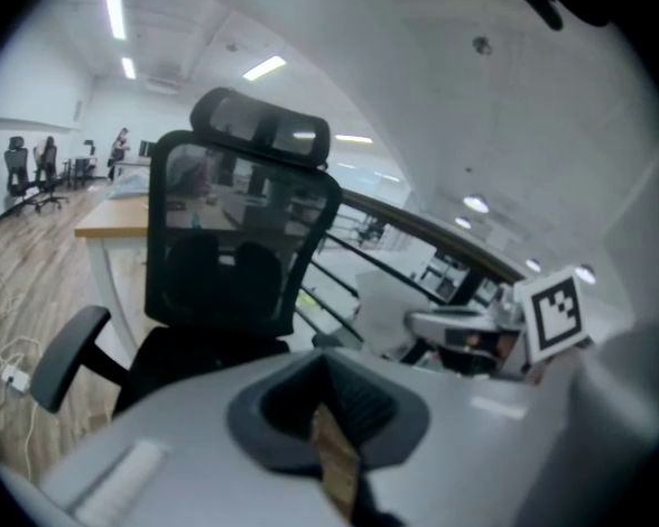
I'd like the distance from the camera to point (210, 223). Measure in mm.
353 mm

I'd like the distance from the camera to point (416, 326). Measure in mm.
183 mm

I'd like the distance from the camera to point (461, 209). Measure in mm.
4578 mm

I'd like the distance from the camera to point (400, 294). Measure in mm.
206 mm

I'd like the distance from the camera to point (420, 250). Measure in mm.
5501 mm

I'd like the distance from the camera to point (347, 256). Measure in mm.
3234 mm

